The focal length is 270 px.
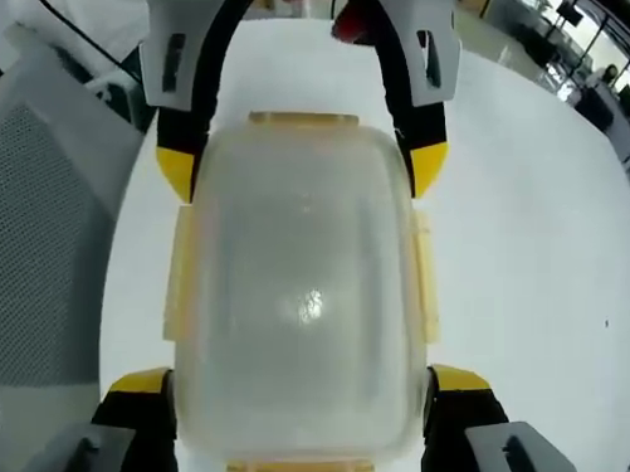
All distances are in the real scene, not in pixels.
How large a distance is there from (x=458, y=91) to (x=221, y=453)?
1.393ft

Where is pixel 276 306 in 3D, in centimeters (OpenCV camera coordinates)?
(-1.5, 2.7, 10.1)

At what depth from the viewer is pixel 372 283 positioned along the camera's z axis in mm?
106

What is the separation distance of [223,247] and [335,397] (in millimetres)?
76

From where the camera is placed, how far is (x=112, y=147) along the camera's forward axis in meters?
0.194

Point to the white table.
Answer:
[532,224]

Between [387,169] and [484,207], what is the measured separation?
0.160m

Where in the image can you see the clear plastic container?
(298, 300)

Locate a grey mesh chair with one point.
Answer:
(4, 263)

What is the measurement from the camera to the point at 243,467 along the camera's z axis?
73 mm

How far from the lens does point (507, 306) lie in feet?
0.605

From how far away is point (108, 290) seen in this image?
163 millimetres

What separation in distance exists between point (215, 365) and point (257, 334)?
0.85 inches

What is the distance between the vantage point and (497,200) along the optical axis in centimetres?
22.3

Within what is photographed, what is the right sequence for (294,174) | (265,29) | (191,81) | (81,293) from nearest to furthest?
(191,81) → (294,174) → (81,293) → (265,29)

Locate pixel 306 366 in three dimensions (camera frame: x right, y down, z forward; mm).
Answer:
(-3, 50, 94)

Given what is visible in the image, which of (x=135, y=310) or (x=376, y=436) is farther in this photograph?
(x=135, y=310)

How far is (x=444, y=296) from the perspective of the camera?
0.184 m

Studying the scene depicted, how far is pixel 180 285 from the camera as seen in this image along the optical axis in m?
0.099
